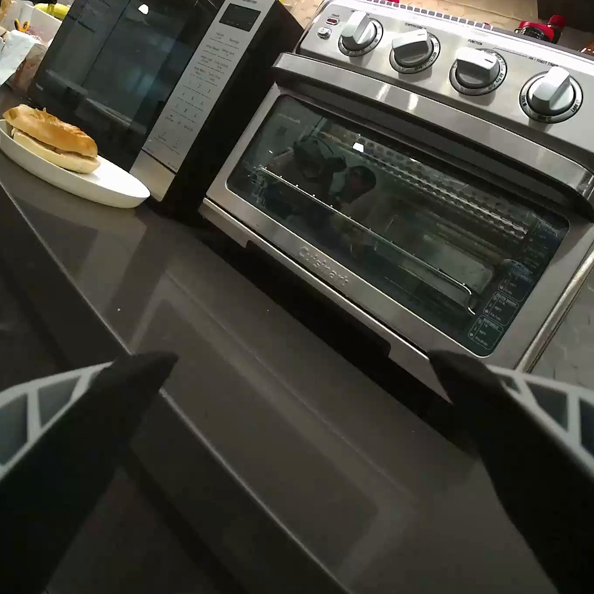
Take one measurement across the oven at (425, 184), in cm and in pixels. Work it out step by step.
Actual size ≈ 29.7 cm
Edges: (355, 317), (506, 33)
Apparent size = sqrt((506 - 355)^2 + (317 - 33)^2) = 322 px
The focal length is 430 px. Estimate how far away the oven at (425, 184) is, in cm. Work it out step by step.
Distance = focal length * actual size / apparent size = 430 * 29.7 / 322 = 39.7 cm
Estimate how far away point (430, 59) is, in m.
0.397
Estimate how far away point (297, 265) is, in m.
0.425
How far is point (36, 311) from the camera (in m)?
0.286
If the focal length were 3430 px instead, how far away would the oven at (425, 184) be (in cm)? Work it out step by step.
Distance = focal length * actual size / apparent size = 3430 * 29.7 / 322 = 316.4 cm
